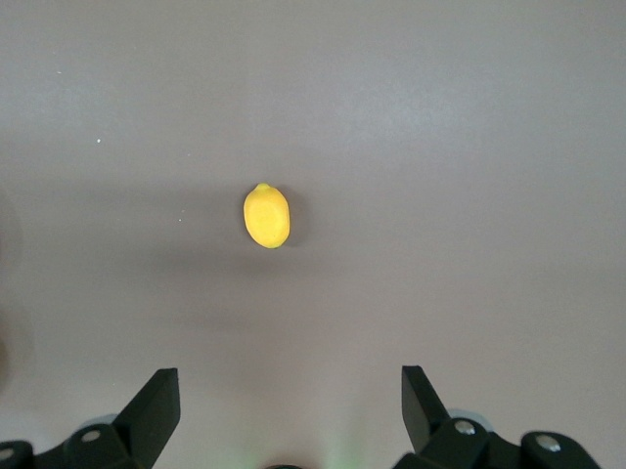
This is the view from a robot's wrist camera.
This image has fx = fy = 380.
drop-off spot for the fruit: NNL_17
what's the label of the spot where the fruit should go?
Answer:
NNL_17
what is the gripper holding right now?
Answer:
nothing, it's empty
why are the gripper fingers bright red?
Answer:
they aren't red, the gripper fingers are black.
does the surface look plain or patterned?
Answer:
plain, with a few tiny specks
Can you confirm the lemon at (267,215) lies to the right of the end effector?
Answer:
No
